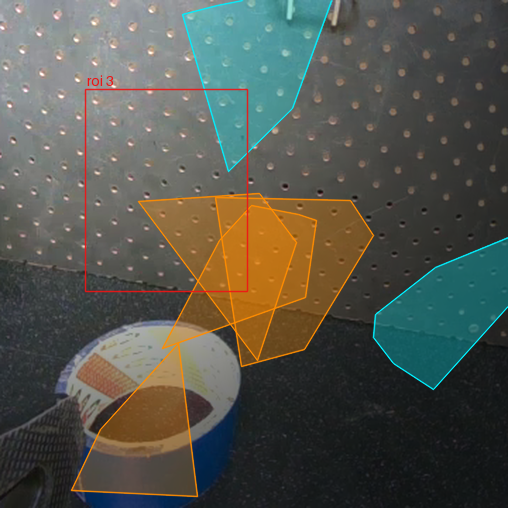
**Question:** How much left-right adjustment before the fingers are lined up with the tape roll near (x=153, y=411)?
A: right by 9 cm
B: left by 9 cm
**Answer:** B

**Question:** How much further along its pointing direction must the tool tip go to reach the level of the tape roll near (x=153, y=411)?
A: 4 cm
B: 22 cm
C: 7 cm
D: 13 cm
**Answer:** D

